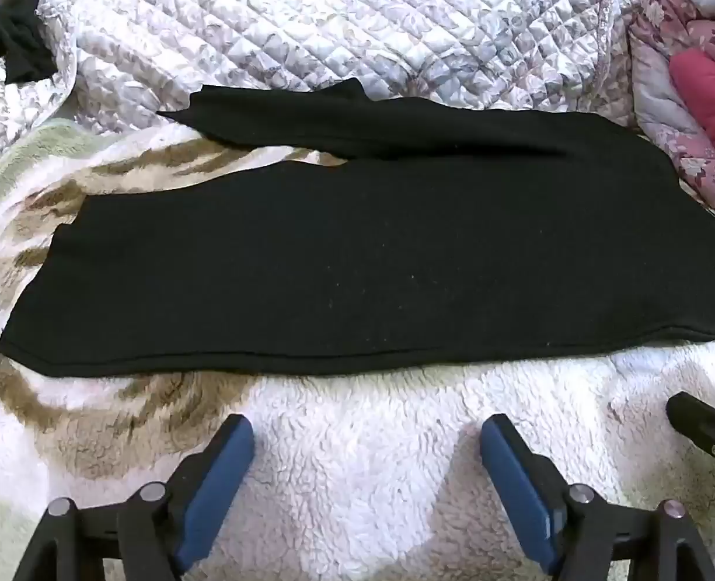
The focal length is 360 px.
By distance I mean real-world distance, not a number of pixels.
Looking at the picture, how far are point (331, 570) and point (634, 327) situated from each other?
0.164 metres

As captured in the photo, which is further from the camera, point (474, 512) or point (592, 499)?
point (474, 512)

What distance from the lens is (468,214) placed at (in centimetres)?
19.6

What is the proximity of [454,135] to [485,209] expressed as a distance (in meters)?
0.105

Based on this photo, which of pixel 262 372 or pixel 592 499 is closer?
pixel 592 499

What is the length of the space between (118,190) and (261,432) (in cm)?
23.6

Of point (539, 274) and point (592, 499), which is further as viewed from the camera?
point (539, 274)

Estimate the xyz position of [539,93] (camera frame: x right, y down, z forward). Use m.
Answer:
(0.255, -0.289, 0.411)

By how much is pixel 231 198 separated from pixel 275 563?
0.201 m

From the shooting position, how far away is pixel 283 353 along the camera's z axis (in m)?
0.132

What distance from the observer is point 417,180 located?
0.233 m

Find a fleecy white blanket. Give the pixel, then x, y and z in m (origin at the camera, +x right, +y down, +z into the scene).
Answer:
(370, 446), at (0.004, 0.051, 0.110)

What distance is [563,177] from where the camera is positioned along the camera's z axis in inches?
9.34

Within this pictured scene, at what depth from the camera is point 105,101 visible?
1.141ft

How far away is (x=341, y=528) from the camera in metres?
0.090

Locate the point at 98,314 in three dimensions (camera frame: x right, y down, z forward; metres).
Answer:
(-0.128, 0.009, 0.145)

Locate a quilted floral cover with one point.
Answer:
[341,8]

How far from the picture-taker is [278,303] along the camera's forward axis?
0.149m

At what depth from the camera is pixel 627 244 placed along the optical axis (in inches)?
7.11
